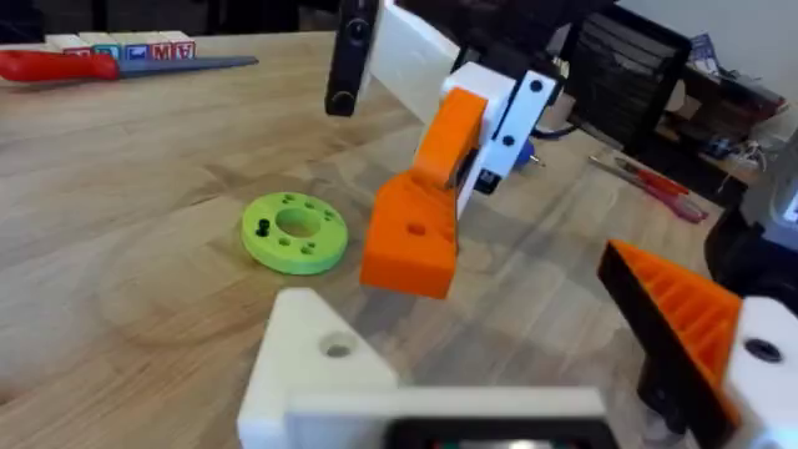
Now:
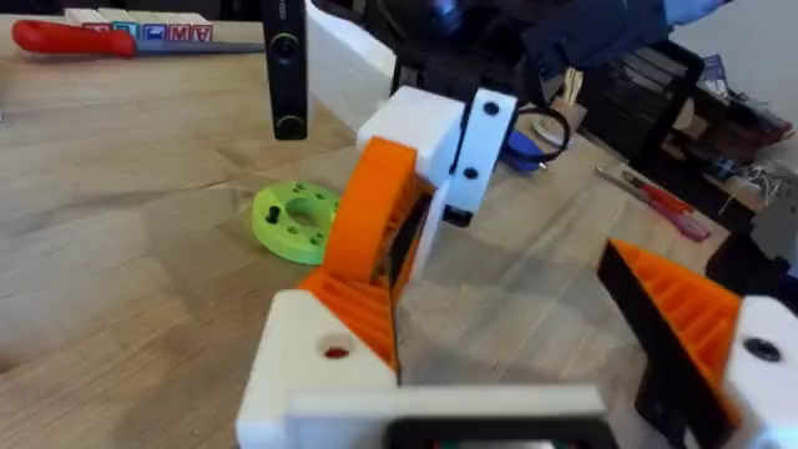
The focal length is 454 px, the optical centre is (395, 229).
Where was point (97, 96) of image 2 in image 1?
[82, 121]
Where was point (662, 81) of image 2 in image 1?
[652, 65]
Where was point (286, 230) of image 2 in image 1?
[277, 242]
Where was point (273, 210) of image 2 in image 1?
[263, 223]
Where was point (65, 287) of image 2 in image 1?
[57, 315]
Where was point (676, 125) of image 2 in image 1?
[668, 107]
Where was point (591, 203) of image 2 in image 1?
[585, 193]
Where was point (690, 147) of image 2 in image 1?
[684, 129]
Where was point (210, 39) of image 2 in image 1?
[192, 55]
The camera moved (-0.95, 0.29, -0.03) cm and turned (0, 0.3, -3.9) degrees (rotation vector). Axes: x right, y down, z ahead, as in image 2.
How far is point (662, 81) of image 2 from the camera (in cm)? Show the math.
Same point in image 1: (652, 65)
Lens distortion: small
Corrected for the turn = (652, 65) rotated by (0, -0.3, 3.9) degrees = (659, 83)
Shift in x = 659 - 662 = -3 px, too small to triangulate
Estimated depth ≈ 146.5 cm
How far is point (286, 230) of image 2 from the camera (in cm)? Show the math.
Same point in image 1: (277, 242)
Lens distortion: small
Corrected for the turn = (277, 242) rotated by (0, -0.3, 3.9) degrees = (274, 234)
Shift in x = 274 - 286 = -12 px
Pixels from centre = 274 - 395 = -121 px
Depth = (focal length * move right - pixels from centre * move ahead) / shift = (454 * (-0.95) - (-121) * (-0.03)) / (-12) = (-431.3 - 3.63) / (-12) = -434.93 / (-12) = 36.2 cm
